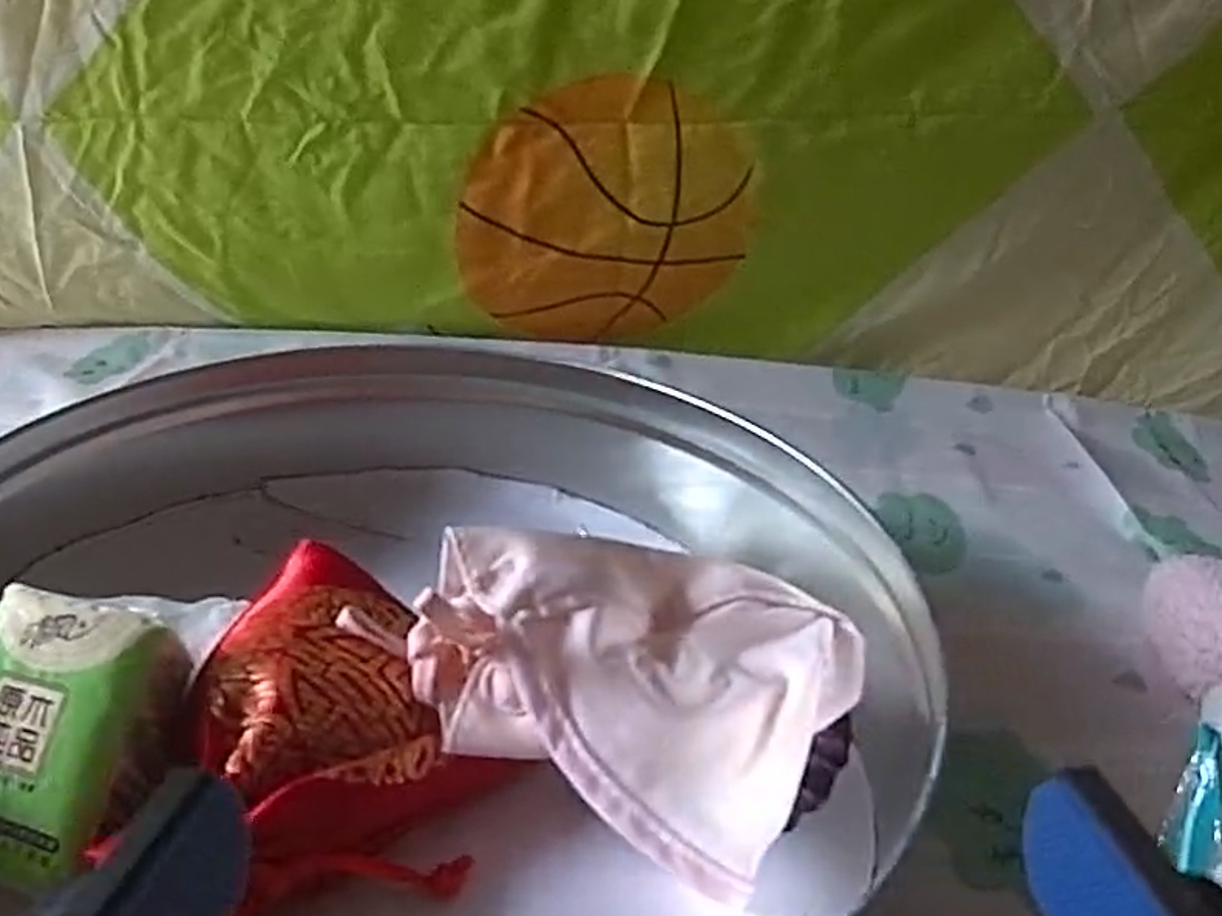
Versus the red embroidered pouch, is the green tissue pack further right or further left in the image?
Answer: Left.
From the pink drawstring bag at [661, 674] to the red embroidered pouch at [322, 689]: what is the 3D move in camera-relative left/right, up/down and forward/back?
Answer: 0.074 m left, 0.004 m down, 0.006 m back.
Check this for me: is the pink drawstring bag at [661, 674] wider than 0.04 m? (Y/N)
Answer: Y.
